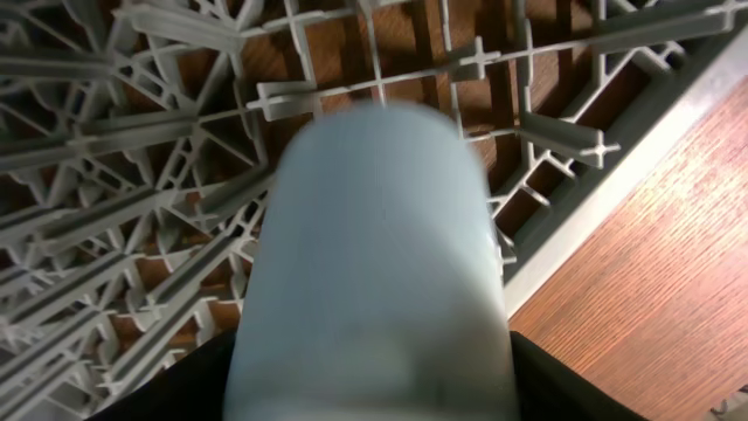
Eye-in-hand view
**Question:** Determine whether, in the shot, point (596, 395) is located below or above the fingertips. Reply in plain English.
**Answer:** In the shot, point (596, 395) is below the fingertips.

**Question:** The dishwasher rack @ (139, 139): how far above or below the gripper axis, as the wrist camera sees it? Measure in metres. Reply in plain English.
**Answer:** Looking through the wrist camera, the vertical separation between the gripper's forward line and the dishwasher rack @ (139, 139) is 0.016 m up.

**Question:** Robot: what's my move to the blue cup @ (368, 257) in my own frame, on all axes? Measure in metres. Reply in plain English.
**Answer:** In the tool frame, the blue cup @ (368, 257) is offset from the fingertips by 0.000 m to the left, 0.030 m up and 0.006 m back.

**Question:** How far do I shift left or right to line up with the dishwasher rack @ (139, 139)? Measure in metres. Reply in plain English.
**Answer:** Seen from the wrist camera, the dishwasher rack @ (139, 139) is offset from the fingertips by 0.138 m to the left.

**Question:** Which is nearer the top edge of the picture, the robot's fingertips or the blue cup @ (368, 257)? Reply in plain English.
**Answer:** The blue cup @ (368, 257) is closer to the top edge than the robot's fingertips.

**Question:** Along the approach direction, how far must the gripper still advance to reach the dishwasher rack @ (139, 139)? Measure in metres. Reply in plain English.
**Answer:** Ignoring sideways offset, the dishwasher rack @ (139, 139) is ahead of the fingertips along the approach axis by 0.147 m.

